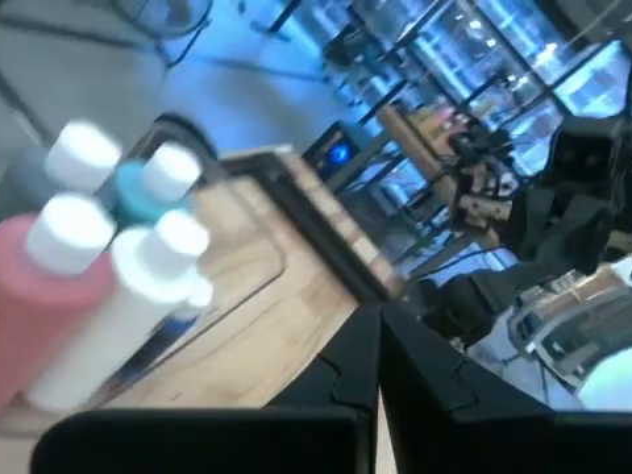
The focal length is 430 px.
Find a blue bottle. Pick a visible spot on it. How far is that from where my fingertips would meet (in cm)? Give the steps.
Where the fingertips would meet: pixel (385, 315), depth ≈ 11.0 cm
Blue bottle: pixel (154, 182), depth ≈ 24.4 cm
Ahead = object depth - fingertip depth = 24.4 - 11.0 = 13.4 cm
Right of the fingertips ≈ -12.0 cm
Down from the fingertips ≈ -5.3 cm
Straight-line distance = √(ahead² + right² + down²) = √(13.4² + (-12.0)² + (-5.3)²) = 18.8 cm
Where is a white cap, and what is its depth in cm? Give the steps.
Location: (70, 235)
Opposite edges: (46, 269), (93, 199)
Apparent span = √((93 - 46)² + (269 - 199)²) = 84 px
Real span ≈ 3.6 cm
Depth = focal length × real span / apparent span = 430 × 3.6 / 84 = 18.4 cm
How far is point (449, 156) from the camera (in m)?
1.938
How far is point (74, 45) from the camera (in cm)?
201.2
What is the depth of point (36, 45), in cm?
182.2
